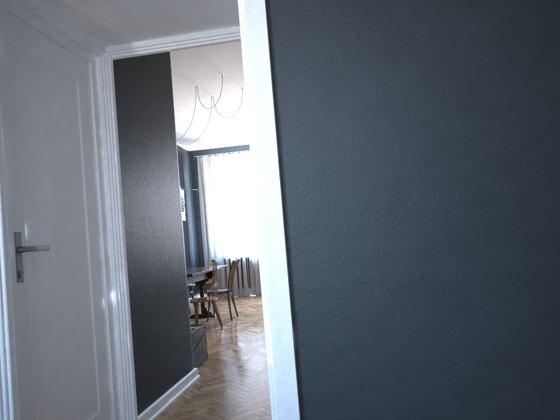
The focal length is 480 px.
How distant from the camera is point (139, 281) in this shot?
3058 mm

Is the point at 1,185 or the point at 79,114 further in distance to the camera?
the point at 79,114

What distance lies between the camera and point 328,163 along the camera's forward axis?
1634 mm

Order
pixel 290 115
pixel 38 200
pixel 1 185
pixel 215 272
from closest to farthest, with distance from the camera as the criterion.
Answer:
pixel 290 115, pixel 1 185, pixel 38 200, pixel 215 272

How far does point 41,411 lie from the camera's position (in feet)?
6.85

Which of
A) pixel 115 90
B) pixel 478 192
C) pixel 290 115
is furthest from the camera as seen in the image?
pixel 115 90

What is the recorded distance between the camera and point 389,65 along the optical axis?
161cm

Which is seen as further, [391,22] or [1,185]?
[1,185]

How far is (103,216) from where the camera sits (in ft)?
8.84

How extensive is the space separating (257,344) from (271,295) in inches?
136

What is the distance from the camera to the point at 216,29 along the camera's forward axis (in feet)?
8.77

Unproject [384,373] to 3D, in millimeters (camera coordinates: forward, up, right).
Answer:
(1587, -509, 341)

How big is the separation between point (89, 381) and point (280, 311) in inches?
55.0

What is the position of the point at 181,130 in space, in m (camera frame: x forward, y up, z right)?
(8.21, 1.47, -1.67)

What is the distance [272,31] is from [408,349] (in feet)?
3.82

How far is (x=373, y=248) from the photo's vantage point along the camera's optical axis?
1.60m

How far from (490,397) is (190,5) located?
6.97 ft

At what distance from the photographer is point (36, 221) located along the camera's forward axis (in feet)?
7.13

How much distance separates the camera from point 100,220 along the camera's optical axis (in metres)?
2.68

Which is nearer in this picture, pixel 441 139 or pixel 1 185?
pixel 441 139

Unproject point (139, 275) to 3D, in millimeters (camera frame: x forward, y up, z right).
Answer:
(3067, -364, -887)

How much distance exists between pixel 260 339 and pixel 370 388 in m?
3.68

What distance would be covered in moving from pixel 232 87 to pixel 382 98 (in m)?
4.77
